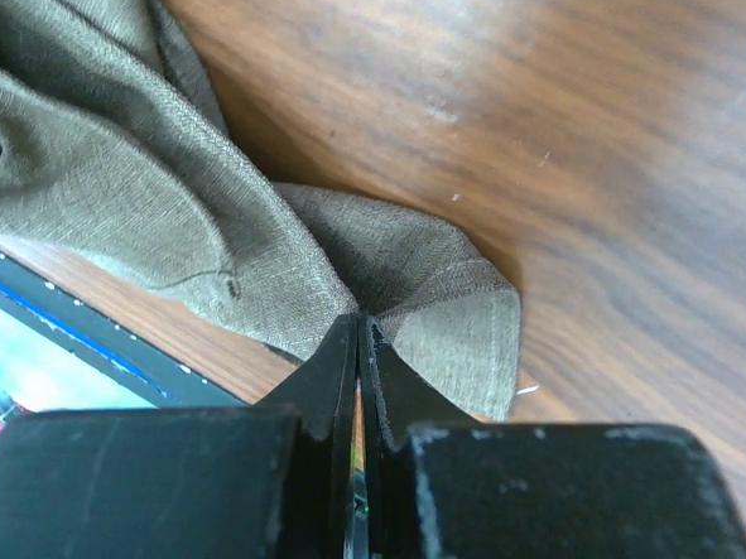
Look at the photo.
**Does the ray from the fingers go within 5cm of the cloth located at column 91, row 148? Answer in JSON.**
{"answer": false}

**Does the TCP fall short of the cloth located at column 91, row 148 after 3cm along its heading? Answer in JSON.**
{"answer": true}

